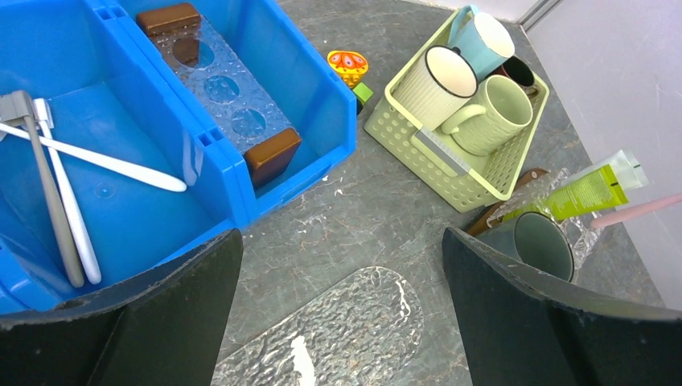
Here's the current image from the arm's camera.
Need to know: does aligning with the green basket at (x=474, y=182) require a leftward move of the jaws? -> No.
Need to know: does aligning with the green tube at (x=593, y=193) require a leftward move of the jaws? -> No.
Please tell me the depth of the green tube at (x=593, y=193) as seen from the camera. -> 388 mm.
Checking: how far is the green basket at (x=474, y=182) from my camera right now? -> 441 mm.
